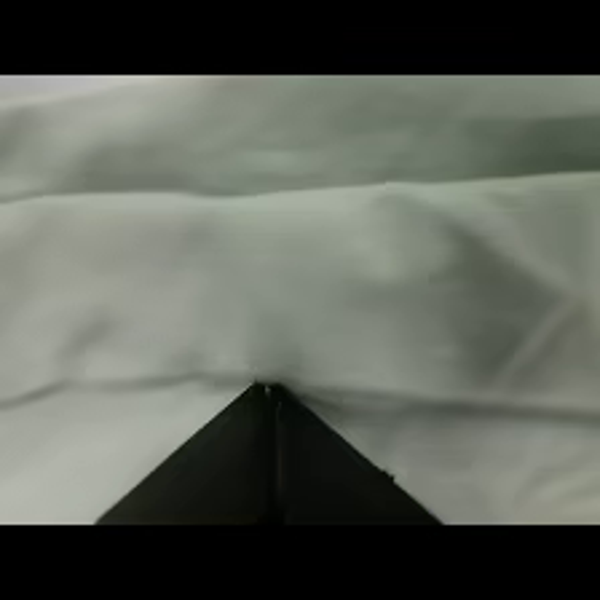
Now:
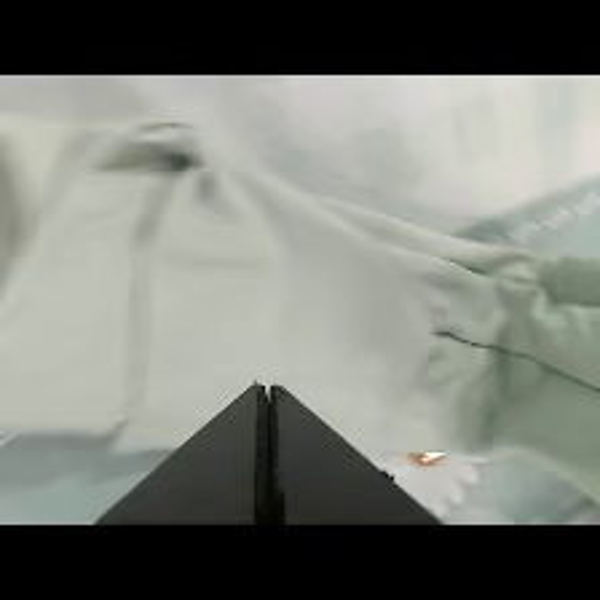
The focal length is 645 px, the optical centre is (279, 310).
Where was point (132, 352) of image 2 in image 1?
out of view
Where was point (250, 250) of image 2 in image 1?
out of view
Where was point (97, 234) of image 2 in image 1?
out of view
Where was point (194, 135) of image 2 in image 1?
out of view
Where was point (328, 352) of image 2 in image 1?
out of view
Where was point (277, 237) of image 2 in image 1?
out of view
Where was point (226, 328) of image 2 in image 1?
out of view
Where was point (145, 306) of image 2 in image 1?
out of view
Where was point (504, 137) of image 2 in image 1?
out of view
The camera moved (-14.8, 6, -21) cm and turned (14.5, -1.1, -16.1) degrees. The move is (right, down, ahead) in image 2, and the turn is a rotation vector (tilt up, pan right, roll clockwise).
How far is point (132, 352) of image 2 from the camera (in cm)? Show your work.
In image 1: out of view, so can't triangulate
Depth ~ 34.0 cm
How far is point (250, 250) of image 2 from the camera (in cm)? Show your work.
In image 1: out of view, so can't triangulate
Depth ~ 36.2 cm
